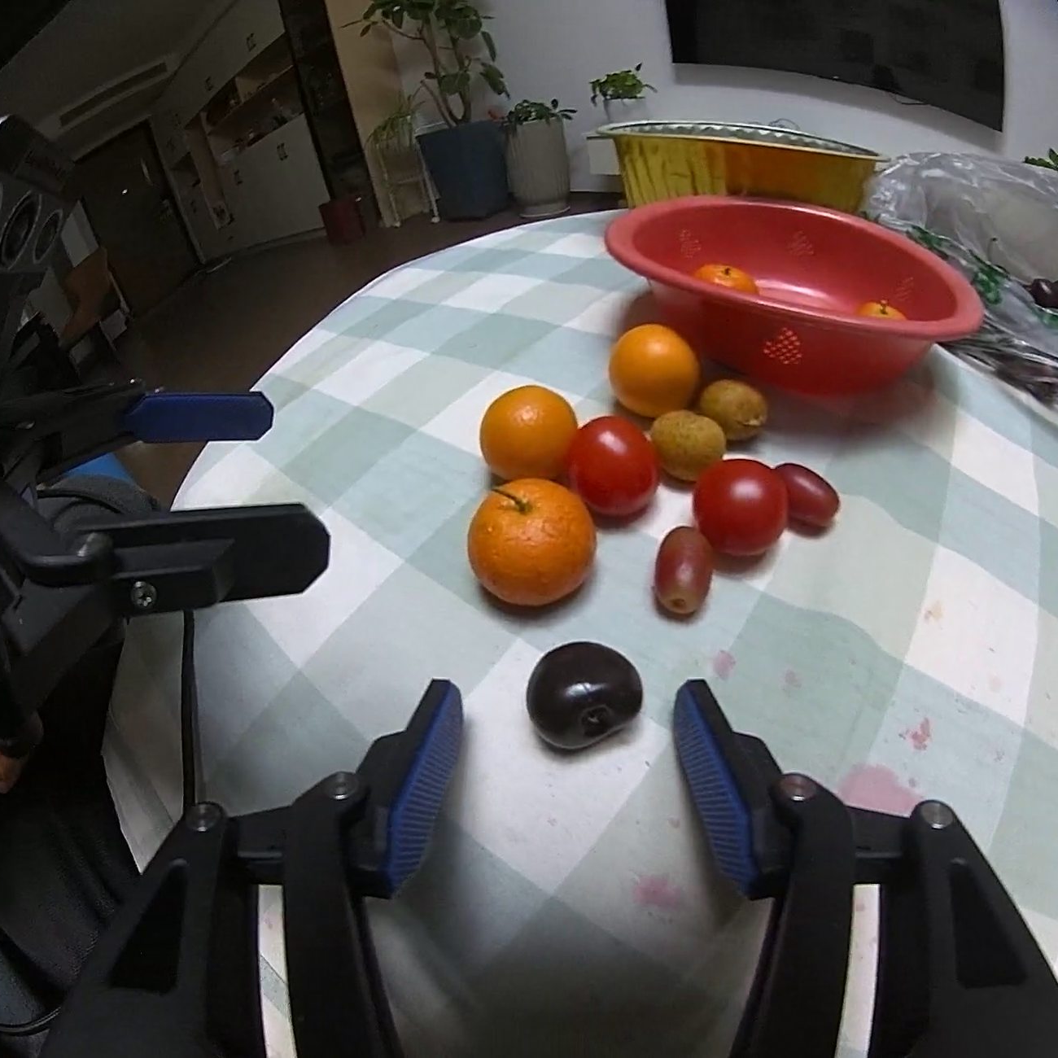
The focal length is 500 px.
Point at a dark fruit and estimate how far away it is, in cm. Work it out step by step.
Position in the image: (583, 692)
Endpoints: (531, 719), (631, 665)
Size in pixels = sqrt((631 - 531)**2 + (719 - 665)**2) = 114 px
Actual size ~ 2.7 cm
Depth = focal length * actual size / size in pixels = 500 * 2.7 / 114 = 11.8 cm
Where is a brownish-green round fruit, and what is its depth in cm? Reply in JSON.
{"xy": [727, 402], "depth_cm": 17.3}
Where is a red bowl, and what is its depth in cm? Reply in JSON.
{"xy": [818, 262], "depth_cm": 25.0}
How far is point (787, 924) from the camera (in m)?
0.047
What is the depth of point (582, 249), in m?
0.344
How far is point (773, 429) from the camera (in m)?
0.191
